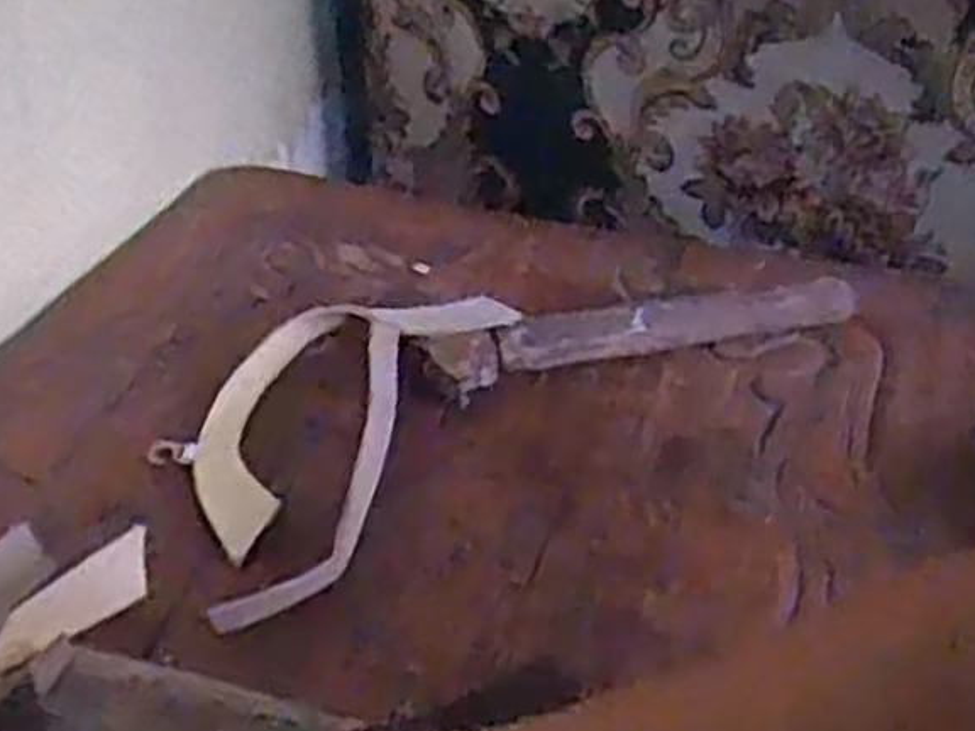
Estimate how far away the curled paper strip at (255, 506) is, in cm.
53.7
